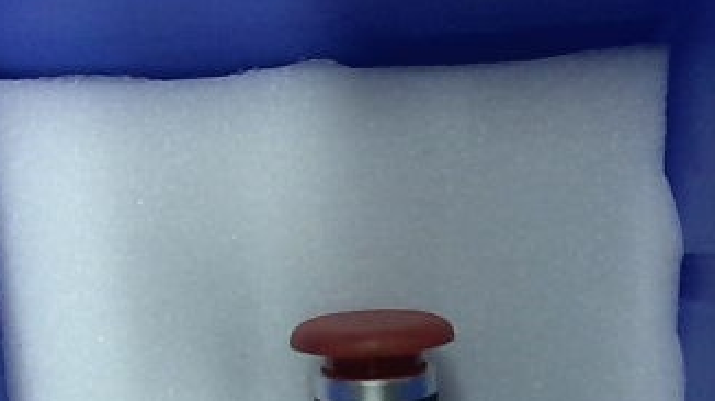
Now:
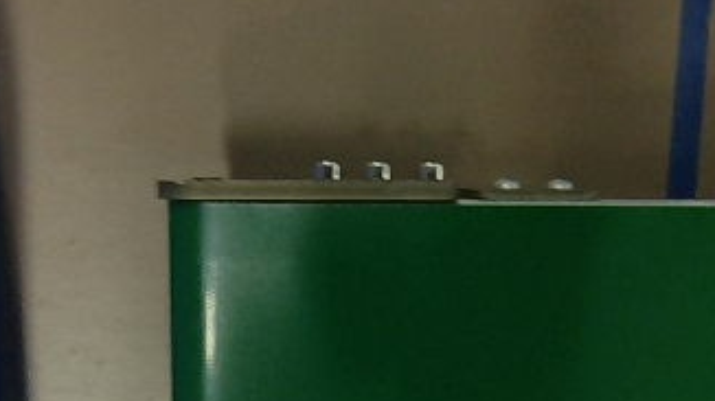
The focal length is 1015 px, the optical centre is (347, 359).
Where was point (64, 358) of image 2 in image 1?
out of view
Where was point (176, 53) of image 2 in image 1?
out of view
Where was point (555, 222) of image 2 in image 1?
out of view
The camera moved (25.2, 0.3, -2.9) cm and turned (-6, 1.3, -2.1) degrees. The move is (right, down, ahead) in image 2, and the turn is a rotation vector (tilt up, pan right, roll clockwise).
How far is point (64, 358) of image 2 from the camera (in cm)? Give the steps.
Match in image 1: out of view, so can't triangulate
Estimated depth ≈ 33.0 cm
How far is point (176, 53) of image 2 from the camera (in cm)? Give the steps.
Match in image 1: out of view, so can't triangulate
Estimated depth ≈ 31.0 cm
